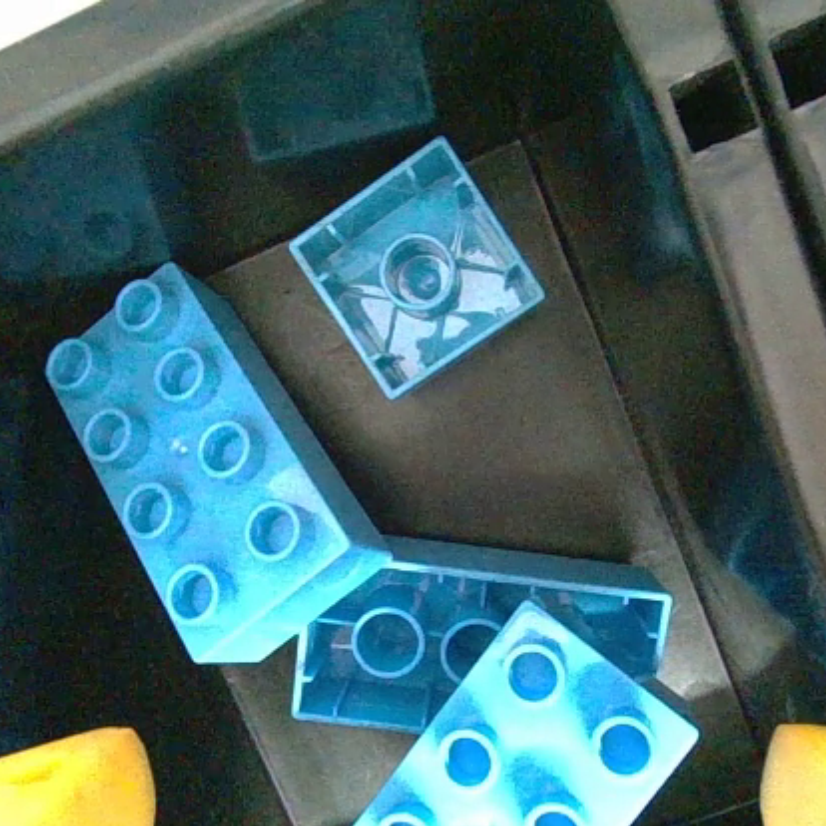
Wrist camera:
If you index the photo as a matrix with rows counted from the top, does the big blue brick seen at (x=386, y=657) sit in an earlier row than the light blue brick seen at (x=415, y=268)?
a. yes b. no
Answer: b. no
Would a line sliding down from the top of the photo reach the light blue brick seen at (x=415, y=268) before the big blue brick seen at (x=386, y=657)?
a. yes b. no
Answer: a. yes
